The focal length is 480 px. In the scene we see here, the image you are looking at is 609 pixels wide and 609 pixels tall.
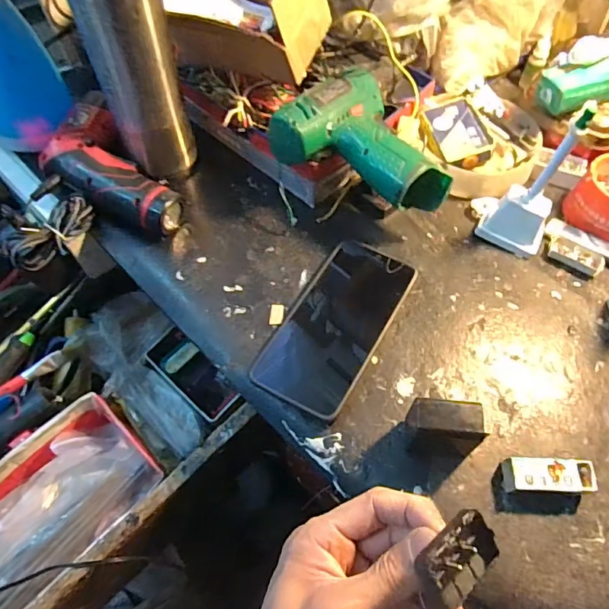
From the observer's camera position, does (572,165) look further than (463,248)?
Yes

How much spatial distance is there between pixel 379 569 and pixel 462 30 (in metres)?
0.523

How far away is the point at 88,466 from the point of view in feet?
1.496

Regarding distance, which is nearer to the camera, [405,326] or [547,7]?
[405,326]

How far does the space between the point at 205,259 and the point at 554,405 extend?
1.052 feet

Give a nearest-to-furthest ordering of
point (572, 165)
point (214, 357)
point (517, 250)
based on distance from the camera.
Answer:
1. point (214, 357)
2. point (517, 250)
3. point (572, 165)

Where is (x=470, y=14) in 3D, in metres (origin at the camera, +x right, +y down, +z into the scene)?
(0.177, -0.306, 0.511)

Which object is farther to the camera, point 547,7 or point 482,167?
point 547,7

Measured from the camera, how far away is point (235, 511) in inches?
30.54

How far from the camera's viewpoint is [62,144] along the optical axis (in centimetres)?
46.4

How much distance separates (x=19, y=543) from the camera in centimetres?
41.4

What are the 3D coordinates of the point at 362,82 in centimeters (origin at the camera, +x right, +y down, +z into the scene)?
(5.5, -20.6, 45.4)

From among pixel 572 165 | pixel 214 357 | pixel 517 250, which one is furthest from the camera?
pixel 572 165

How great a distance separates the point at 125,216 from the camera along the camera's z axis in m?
0.443

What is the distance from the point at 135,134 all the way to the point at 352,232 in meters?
0.220

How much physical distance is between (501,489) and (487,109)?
40.5cm

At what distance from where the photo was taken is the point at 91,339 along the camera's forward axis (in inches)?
20.02

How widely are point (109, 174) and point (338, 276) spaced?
0.226m

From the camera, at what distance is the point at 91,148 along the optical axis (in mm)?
458

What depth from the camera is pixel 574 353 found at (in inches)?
15.07

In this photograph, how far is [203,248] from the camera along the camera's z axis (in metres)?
0.450

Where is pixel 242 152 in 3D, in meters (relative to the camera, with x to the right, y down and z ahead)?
(-0.061, -0.153, 0.499)

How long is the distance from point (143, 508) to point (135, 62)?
0.369 metres
